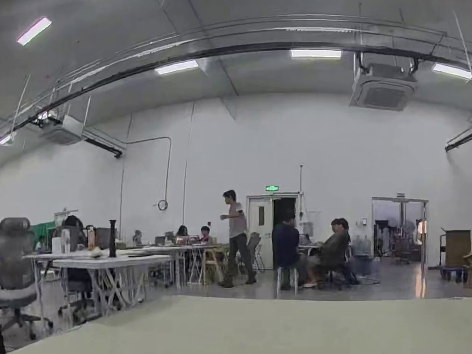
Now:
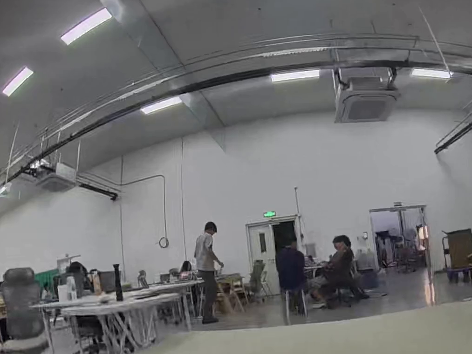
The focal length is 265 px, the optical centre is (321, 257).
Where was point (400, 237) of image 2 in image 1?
[398, 228]
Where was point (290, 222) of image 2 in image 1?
[292, 199]
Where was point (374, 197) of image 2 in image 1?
[378, 185]
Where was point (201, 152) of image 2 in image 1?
[210, 118]
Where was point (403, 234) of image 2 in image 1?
[402, 226]
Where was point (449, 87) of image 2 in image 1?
[469, 87]
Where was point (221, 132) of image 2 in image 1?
[233, 101]
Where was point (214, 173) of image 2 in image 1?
[221, 140]
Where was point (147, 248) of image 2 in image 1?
[145, 208]
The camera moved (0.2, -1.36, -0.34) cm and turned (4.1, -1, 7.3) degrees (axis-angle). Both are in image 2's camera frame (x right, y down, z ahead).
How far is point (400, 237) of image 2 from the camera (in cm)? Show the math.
Match in image 1: (398, 228)
Lens distortion: small
Without the rotation = (398, 228) rotated by (-4.1, 1, -7.3) degrees = (399, 237)
Parallax in x = 399 - 400 = -1 px, too small to triangulate
Depth ≈ 741.9 cm
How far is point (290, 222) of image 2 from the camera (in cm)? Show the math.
Match in image 1: (292, 199)
Lens distortion: small
Without the rotation = (292, 199) rotated by (-4.1, 1, -7.3) degrees = (291, 222)
Parallax in x = 291 - 290 = 1 px, too small to triangulate
Depth ≈ 715.9 cm
